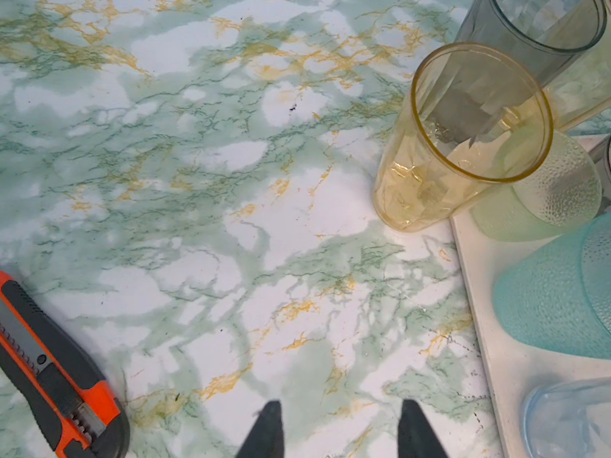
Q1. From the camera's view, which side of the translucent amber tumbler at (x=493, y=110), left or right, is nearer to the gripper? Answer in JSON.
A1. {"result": "left"}

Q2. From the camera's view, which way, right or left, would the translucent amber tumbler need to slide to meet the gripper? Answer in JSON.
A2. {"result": "left"}

